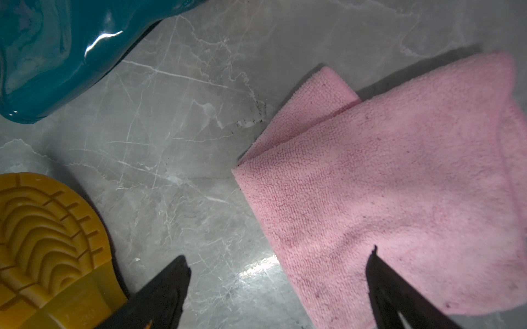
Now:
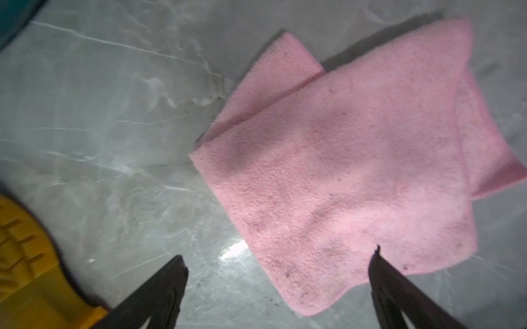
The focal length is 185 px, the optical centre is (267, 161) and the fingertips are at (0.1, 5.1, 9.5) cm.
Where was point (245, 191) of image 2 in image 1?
[280, 206]
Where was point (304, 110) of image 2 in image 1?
[340, 134]
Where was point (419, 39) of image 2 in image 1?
[456, 72]
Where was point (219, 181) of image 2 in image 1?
[257, 196]
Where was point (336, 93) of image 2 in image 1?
[371, 120]
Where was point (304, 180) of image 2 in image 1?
[337, 201]
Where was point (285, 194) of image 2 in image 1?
[318, 213]
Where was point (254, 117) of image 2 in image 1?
[292, 139]
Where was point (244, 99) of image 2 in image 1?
[284, 123]
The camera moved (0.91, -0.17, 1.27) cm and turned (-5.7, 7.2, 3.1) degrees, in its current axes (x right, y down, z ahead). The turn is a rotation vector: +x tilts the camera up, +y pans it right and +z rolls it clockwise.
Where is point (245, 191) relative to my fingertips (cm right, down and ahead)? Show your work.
In image 1: (280, 206)
Lens distortion: small
With the camera's turn undone = (280, 206) rotated by (5.7, -7.2, -3.1) degrees = (259, 187)
Parallax in x = 259 - 245 = 14 px
Pixels from centre = 259 - 267 = -8 px
Depth = (focal length × move right - pixels from centre × move ahead) / parallax = (185 × 0.91 - (-8) × 1.27) / 14 = (168.35 - (-10.16)) / 14 = 178.51 / 14 = 12.8 cm
Right of the camera ≈ -1.5 cm
Down from the camera ≈ 1.9 cm
From the fingertips = (right, down, depth) - fingertips = (-1.5, 1.9, 12.8) - (0.1, 5.1, 9.5) = (-1.6, -3.2, 3.3) cm
If I closed now, would that point be between the fingertips? no
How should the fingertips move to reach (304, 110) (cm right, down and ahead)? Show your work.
In image 1: (340, 134)
Lens distortion: small
With the camera's turn undone = (340, 134) rotated by (5.7, -7.2, -3.1) degrees = (313, 113)
Parallax in x = 313 - 304 = 9 px, too small to triangulate
Depth ≈ 11.7 cm
Right of the camera ≈ 2.3 cm
Down from the camera ≈ -3.0 cm
From the fingertips = (right, down, depth) - fingertips = (2.3, -3.0, 11.7) - (0.1, 5.1, 9.5) = (2.2, -8.1, 2.2) cm
If I closed now, would that point be between the fingertips? no
